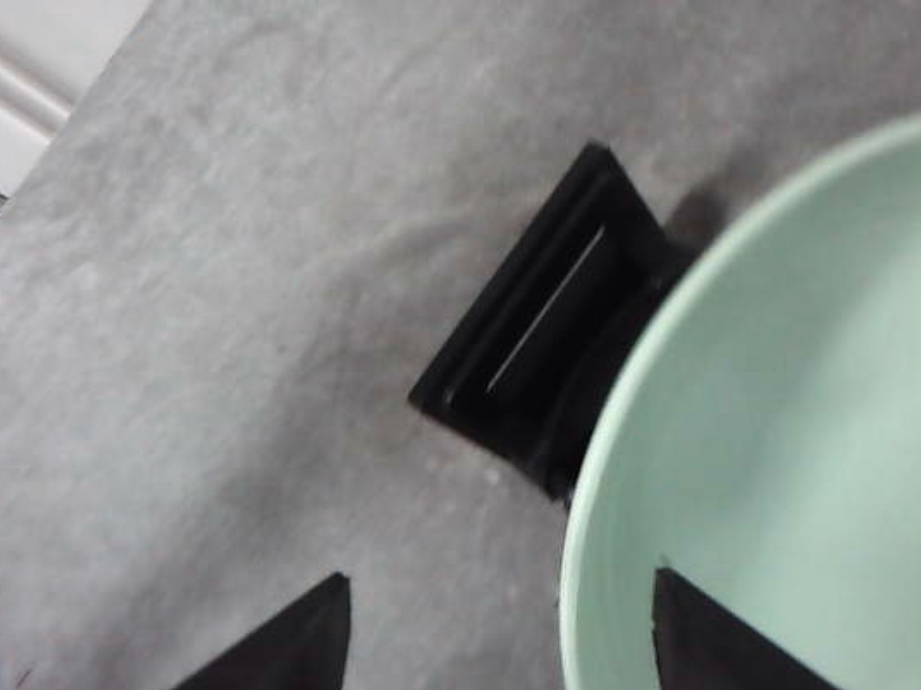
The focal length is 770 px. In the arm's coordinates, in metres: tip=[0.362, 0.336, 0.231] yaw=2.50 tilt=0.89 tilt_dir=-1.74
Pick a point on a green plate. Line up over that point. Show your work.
Green plate: pixel (815, 439)
Where the gripper would land: (757, 677)
Error right in the image ≈ 0.041 m
Error up in the image ≈ 0.051 m
Image right, in the arm's axes = (cos(yaw), sin(yaw)) = (cos(2.50), sin(2.50)) = (-0.801, 0.598)
Image up, in the arm's axes = (-sin(yaw), cos(yaw)) = (-0.598, -0.801)
Move = error right × image right + error up × image up = 0.041 × (-0.801, 0.598) + 0.051 × (-0.598, -0.801) = (-0.063, -0.016) m
Goal = tip + move = (0.362, 0.336) + (-0.063, -0.016) = (0.299, 0.320) m
Distance to move = √((-0.063)² + (-0.016)²) = 0.065 m
Lined up already (within 0.02 m)? 0.065 ≥ 0.02, so no
